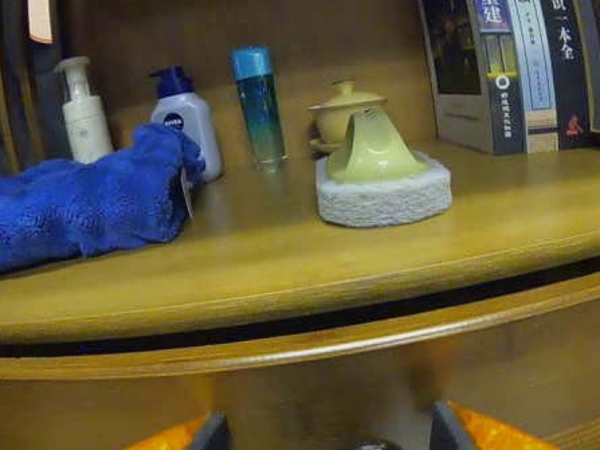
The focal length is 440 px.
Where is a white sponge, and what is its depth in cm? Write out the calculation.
Pixel: (393, 202)
Edges: (317, 195), (449, 185)
Apparent size = sqrt((449 - 317)**2 + (195 - 185)**2) = 132 px
True size ~ 7.3 cm
Depth = focal length * true size / apparent size = 440 * 7.3 / 132 = 24.3 cm
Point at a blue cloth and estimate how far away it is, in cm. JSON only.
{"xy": [77, 208], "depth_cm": 22.3}
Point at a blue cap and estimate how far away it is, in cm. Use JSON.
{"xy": [250, 61], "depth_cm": 38.9}
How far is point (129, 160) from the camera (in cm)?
24.4
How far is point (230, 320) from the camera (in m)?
0.170
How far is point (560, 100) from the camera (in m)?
0.336
